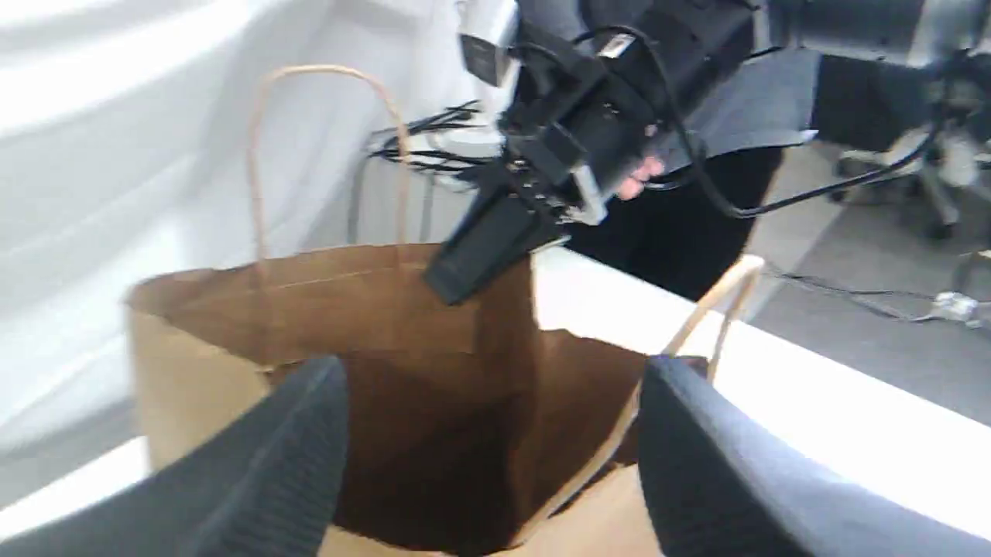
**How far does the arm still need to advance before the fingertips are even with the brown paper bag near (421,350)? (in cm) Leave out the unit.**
25.7

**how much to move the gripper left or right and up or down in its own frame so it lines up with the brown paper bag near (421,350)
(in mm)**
38 to the left and 132 down

